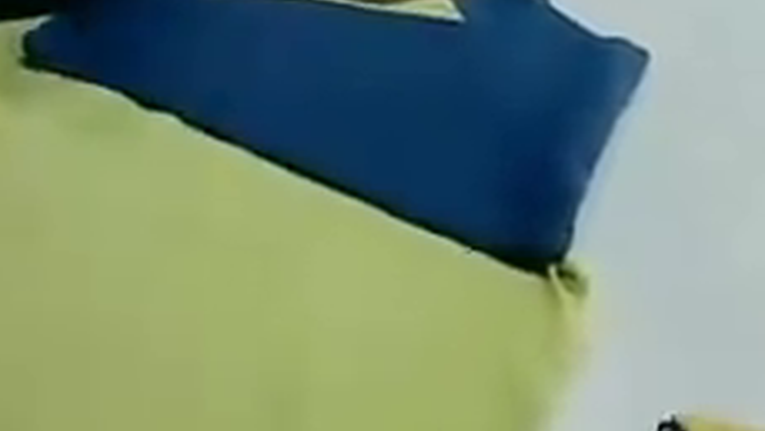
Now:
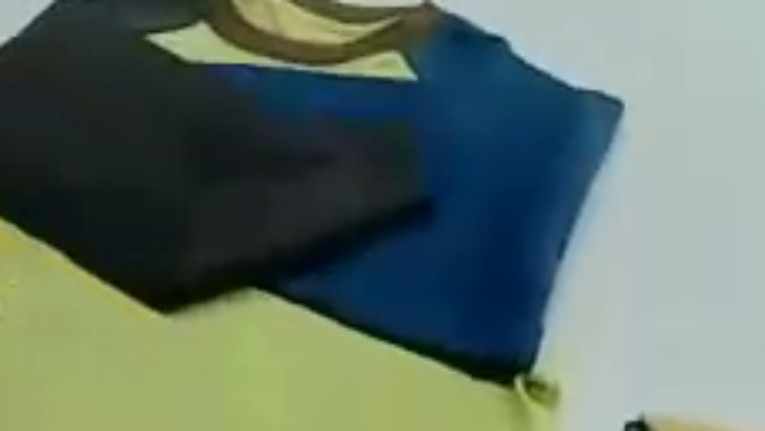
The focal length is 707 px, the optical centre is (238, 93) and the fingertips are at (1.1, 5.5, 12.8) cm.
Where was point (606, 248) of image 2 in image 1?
[629, 173]
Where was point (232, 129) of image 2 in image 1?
[291, 50]
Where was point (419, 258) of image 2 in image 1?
[459, 165]
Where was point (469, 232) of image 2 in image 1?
[506, 148]
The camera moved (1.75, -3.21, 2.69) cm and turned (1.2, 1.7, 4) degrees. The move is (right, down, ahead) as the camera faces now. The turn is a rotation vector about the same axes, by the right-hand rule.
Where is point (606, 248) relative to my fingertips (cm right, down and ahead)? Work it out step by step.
In image 1: (629, 173)
Lens distortion: too large to triangulate
Depth by eye ≈ 24.5 cm
Right of the camera ≈ 14.4 cm
Down from the camera ≈ 6.1 cm
Offset = (right, down, depth) - fingertips = (14.4, 6.1, 24.5) - (1.1, 5.5, 12.8) = (13.3, 0.6, 11.7) cm
If I closed now, would that point be between the fingertips? no
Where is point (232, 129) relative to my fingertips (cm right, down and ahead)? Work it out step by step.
In image 1: (291, 50)
Lens distortion: small
Without the rotation = (291, 50) rotated by (-1.2, -1.7, -4) degrees = (267, 62)
Disparity in y = 62 - 129 = -67 px
Pixels from centre = 62 - 93 = -31 px
Depth = (focal length × move down - pixels from centre × move ahead) / disparity = (707 × (-3.21) - (-31) × 2.69) / (-67) = (-2269.47 - (-83.39)) / (-67) = -2186.08 / (-67) = 32.6 cm
Right of the camera = (x - centre x) × depth / focal length = (232 - 238) × 32.6 / 707 = -0.3 cm
Down from the camera = (y - centre y) × depth / focal length = (129 - 93) × 32.6 / 707 = 1.7 cm
Offset = (right, down, depth) - fingertips = (-0.3, 1.7, 32.6) - (1.1, 5.5, 12.8) = (-1.4, -3.8, 19.8) cm
If I closed now, would that point be between the fingertips? no
